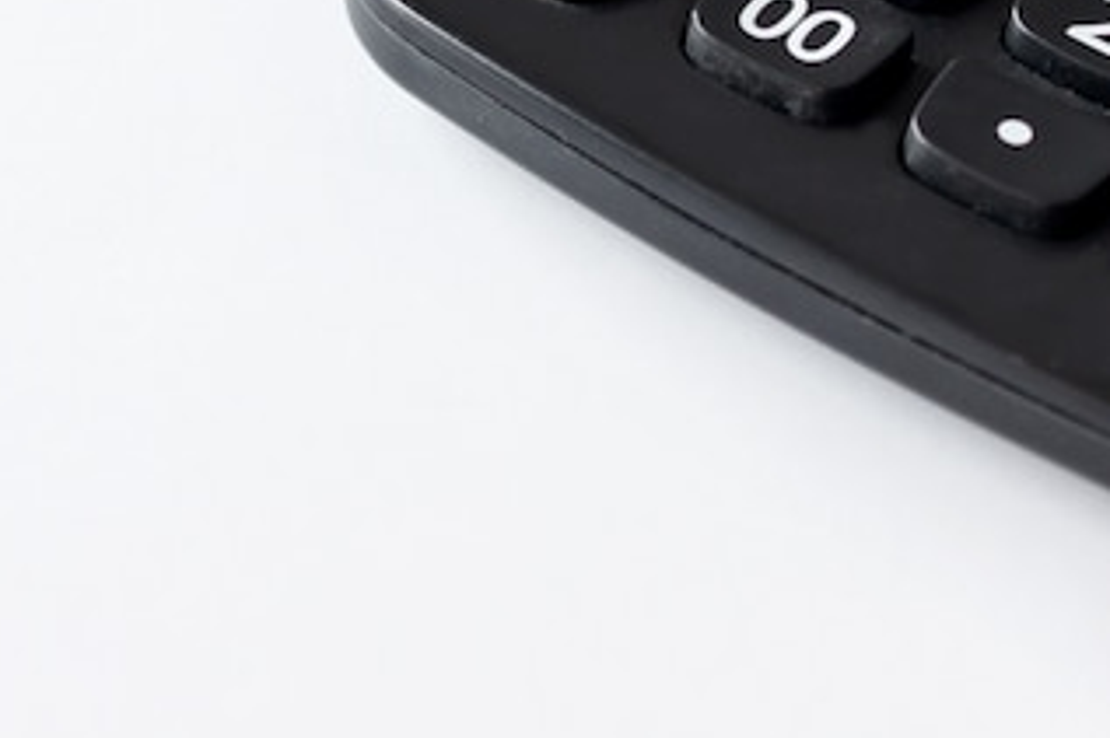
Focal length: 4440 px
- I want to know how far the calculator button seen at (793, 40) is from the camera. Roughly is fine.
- approximately 33 cm
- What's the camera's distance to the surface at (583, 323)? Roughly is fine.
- approximately 33 cm
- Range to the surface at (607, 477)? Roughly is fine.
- approximately 32 cm
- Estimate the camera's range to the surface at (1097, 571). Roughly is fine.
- approximately 31 cm
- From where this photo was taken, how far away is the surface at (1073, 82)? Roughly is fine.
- approximately 33 cm
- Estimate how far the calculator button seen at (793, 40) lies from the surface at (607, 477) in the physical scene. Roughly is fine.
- approximately 4 cm
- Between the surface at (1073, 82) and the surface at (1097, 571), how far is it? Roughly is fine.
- approximately 4 cm
